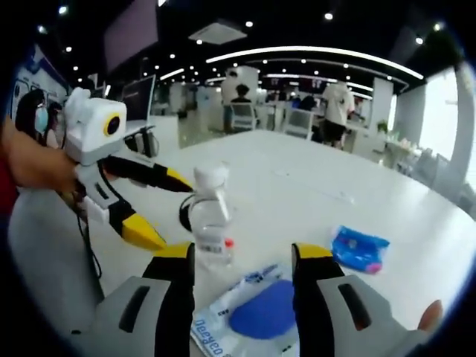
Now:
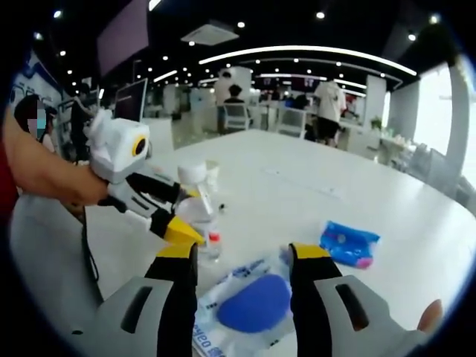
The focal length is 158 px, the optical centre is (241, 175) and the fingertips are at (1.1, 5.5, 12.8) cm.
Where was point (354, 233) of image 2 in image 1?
[364, 239]
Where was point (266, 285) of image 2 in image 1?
[279, 290]
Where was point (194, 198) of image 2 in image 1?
[210, 202]
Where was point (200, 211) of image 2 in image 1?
[216, 215]
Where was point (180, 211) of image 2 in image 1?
[194, 214]
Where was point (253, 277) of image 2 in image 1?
[266, 283]
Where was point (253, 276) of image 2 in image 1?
[266, 282]
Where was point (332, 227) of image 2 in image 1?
[344, 232]
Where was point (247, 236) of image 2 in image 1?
[259, 241]
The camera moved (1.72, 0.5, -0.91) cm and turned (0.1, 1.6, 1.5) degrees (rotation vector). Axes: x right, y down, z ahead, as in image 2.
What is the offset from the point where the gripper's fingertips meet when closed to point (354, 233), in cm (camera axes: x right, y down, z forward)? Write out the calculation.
Match in image 1: (364, 239)
Lens distortion: too large to triangulate
Depth ≈ 23.8 cm
Right of the camera ≈ 22.4 cm
Down from the camera ≈ 11.6 cm
Offset = (right, down, depth) - fingertips = (22.4, 11.6, 23.8) - (1.1, 5.5, 12.8) = (21.3, 6.1, 11.0) cm
Between the fingers? no
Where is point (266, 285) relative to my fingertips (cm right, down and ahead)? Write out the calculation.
Match in image 1: (279, 290)
Lens distortion: too large to triangulate
Depth ≈ 18.6 cm
Right of the camera ≈ 3.6 cm
Down from the camera ≈ 15.9 cm
Offset = (right, down, depth) - fingertips = (3.6, 15.9, 18.6) - (1.1, 5.5, 12.8) = (2.5, 10.4, 5.8) cm
Between the fingers? no
